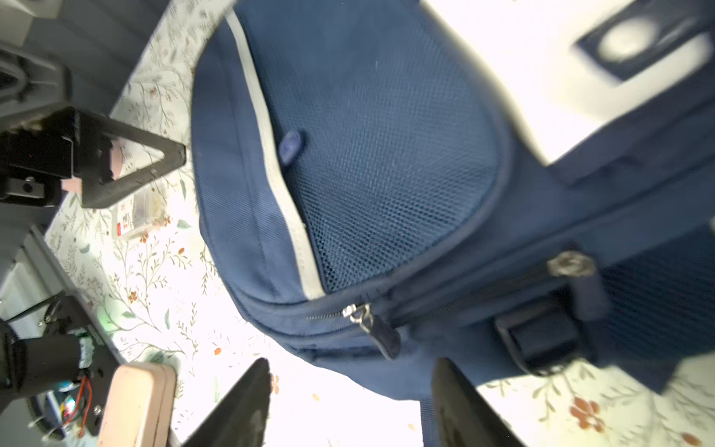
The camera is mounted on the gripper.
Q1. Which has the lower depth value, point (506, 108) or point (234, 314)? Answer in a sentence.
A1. That's point (506, 108).

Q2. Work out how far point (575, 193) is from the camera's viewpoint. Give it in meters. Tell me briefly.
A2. About 0.109 m.

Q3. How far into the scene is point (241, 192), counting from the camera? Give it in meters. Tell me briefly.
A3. Roughly 0.159 m from the viewpoint.

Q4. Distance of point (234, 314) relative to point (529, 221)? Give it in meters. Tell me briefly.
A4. Looks like 0.293 m.

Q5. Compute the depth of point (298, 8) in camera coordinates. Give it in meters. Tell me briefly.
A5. 0.178 m from the camera.

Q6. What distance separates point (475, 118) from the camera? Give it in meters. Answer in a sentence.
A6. The depth is 0.119 m.

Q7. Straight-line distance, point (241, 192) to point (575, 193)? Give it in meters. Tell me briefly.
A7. Close to 0.164 m.

